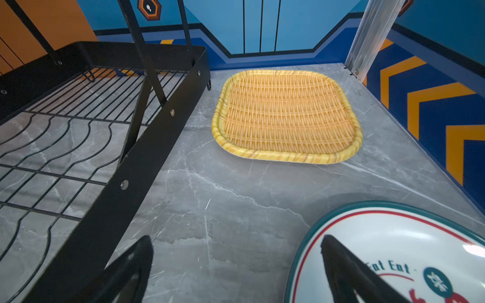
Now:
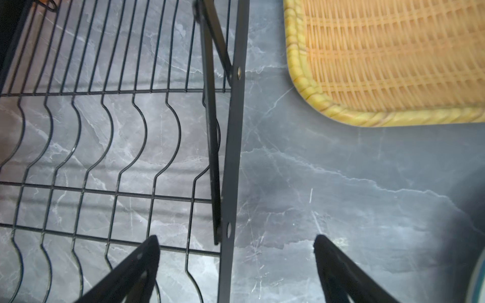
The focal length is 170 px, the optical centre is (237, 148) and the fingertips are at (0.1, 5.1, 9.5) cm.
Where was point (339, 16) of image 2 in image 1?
[250, 107]
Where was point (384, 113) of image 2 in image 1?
[254, 150]
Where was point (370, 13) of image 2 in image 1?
[267, 109]
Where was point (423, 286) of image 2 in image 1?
[276, 287]
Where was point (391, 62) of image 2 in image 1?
[273, 131]
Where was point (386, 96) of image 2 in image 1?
[263, 145]
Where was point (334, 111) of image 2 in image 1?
[227, 146]
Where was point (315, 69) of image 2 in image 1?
[227, 127]
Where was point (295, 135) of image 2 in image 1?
[210, 164]
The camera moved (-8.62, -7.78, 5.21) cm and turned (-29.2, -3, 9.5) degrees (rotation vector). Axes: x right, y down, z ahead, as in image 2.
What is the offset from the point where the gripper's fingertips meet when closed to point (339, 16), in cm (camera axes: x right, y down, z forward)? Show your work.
Same point in image 1: (250, 107)
Lens distortion: small
Corrected for the turn = (250, 107) rotated by (29.2, 3, -9.5) degrees = (247, -13)
Disparity in x = 247 - 339 = -92 px
Pixels from centre = 247 - 237 = 10 px
Depth = (focal length · move right - pixels from centre · move ahead) / disparity = (170 · (-8.62) - 10 · 5.21) / (-92) = (-1465.4 - 52.1) / (-92) = -1517.5 / (-92) = 16.5 cm
Right of the camera ≈ 9.9 cm
Down from the camera ≈ -12.0 cm
From the fingertips = (right, down, depth) - fingertips = (9.9, -12.0, 16.5) - (0.1, 5.1, 9.5) = (9.8, -17.1, 7.0) cm
Between the fingers? no
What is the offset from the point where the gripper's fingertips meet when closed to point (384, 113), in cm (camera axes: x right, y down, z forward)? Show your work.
Same point in image 1: (254, 150)
Lens distortion: small
Corrected for the turn = (254, 150) rotated by (29.2, 3, -9.5) degrees = (258, 51)
Disparity in x = 258 - 384 = -126 px
Pixels from centre = 258 - 237 = 21 px
Depth = (focal length · move right - pixels from centre · move ahead) / disparity = (170 · (-8.62) - 21 · 5.21) / (-126) = (-1465.4 - 109.41) / (-126) = -1574.81 / (-126) = 12.5 cm
Right of the camera ≈ 10.8 cm
Down from the camera ≈ -2.4 cm
From the fingertips = (right, down, depth) - fingertips = (10.8, -2.4, 12.5) - (0.1, 5.1, 9.5) = (10.7, -7.5, 3.0) cm
Between the fingers? no
